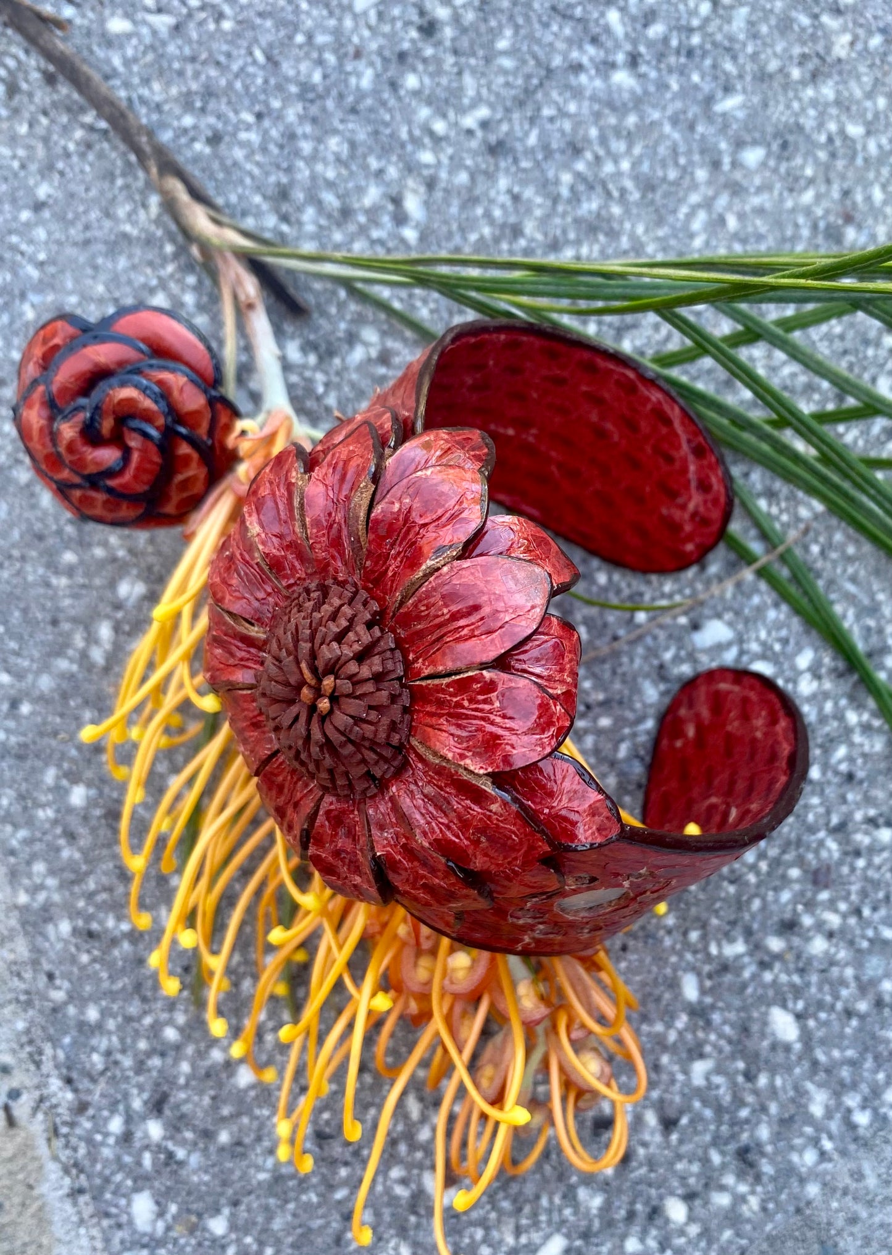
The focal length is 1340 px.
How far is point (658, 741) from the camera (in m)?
0.213
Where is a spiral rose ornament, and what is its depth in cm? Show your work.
Position in the image: (126, 414)
Edges: (48, 324), (199, 502)
Apparent size = sqrt((199 - 48)**2 + (502 - 324)**2) = 233 px
True size ~ 3.2 cm
Depth = focal length * true size / apparent size = 1340 * 3.2 / 233 = 18.4 cm
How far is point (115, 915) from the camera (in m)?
0.217
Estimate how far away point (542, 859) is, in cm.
15.1
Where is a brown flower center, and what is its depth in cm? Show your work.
Position in the image: (335, 689)
Edges: (315, 581), (358, 794)
Apparent size = sqrt((358 - 315)**2 + (794 - 581)**2) = 217 px
True size ~ 2.5 cm
Depth = focal length * true size / apparent size = 1340 * 2.5 / 217 = 15.4 cm
